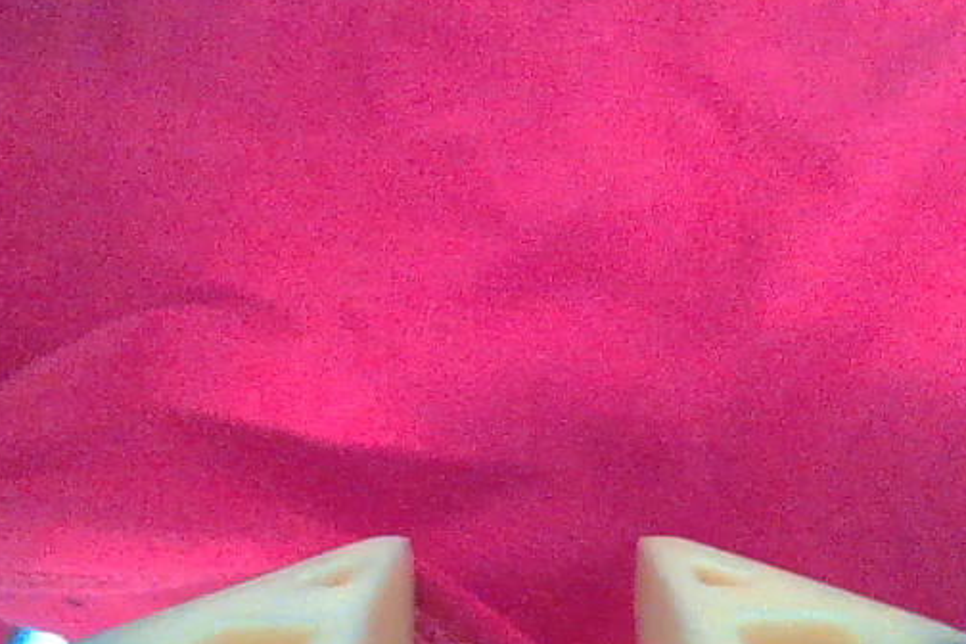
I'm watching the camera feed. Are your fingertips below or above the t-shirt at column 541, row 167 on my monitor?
Below.
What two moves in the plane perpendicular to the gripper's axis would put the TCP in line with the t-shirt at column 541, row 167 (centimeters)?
0.3 cm to the right, 3.0 cm up.
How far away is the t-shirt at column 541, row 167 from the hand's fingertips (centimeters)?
7.8 cm.
